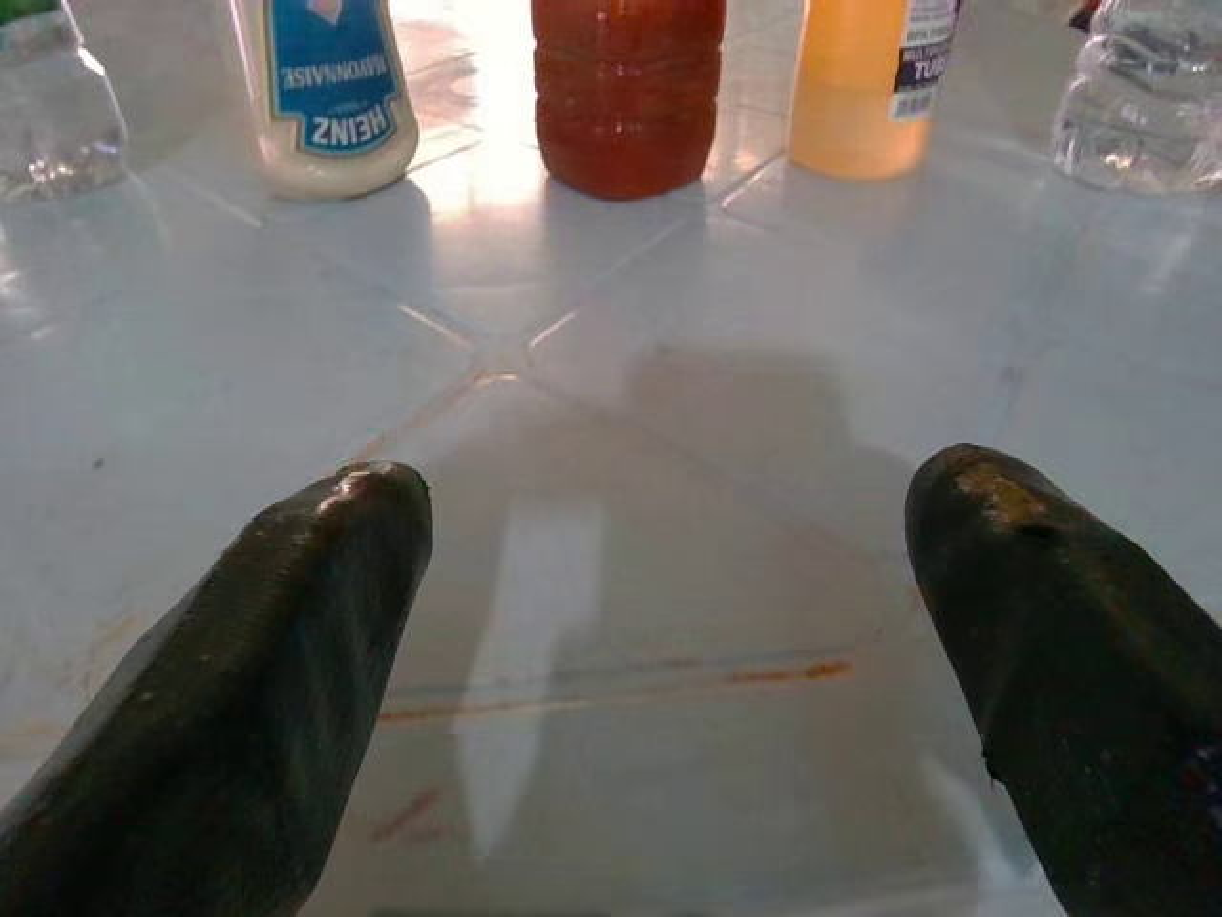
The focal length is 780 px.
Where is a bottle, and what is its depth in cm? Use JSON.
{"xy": [625, 67], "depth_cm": 23.1}
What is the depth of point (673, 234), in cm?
24.0
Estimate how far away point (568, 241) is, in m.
0.237
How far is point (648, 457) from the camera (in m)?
0.161
